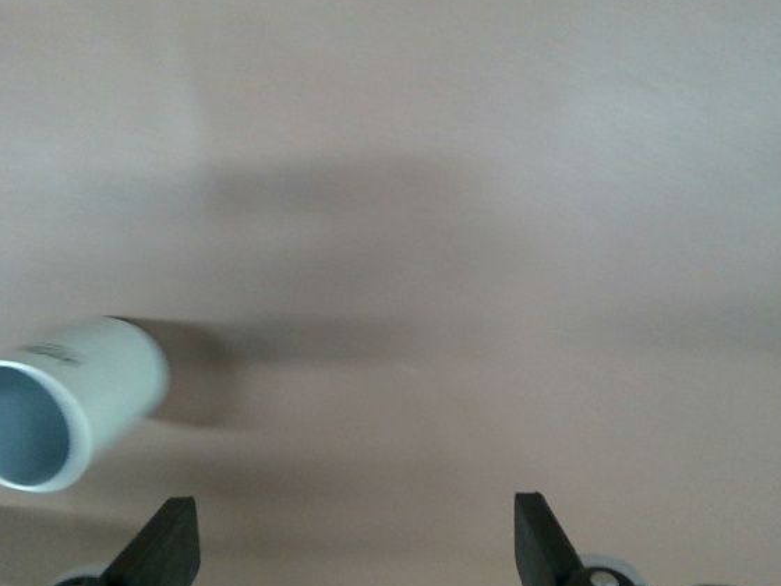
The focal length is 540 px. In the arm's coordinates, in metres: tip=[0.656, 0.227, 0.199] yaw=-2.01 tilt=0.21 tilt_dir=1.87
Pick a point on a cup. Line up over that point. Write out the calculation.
Cup: at (32, 412)
Where the gripper would land: (420, 320)
Gap right in the image ≈ -0.245 m
Gap up in the image ≈ -0.050 m
Image right, in the arm's axes = (cos(yaw), sin(yaw)) = (cos(-2.01), sin(-2.01)) = (-0.425, -0.905)
Image up, in the arm's axes = (-sin(yaw), cos(yaw)) = (0.905, -0.425)
Move = gap right × image right + gap up × image up = -0.245 × (-0.425, -0.905) + (-0.050) × (0.905, -0.425) = (0.059, 0.243) m
New position = tip + move = (0.656, 0.227) + (0.059, 0.243) = (0.715, 0.470) m
Length of the move = √(0.059² + 0.243²) = 0.250 m
Lined up before moving (within 0.02 m)? 0.250 ≥ 0.02, so no
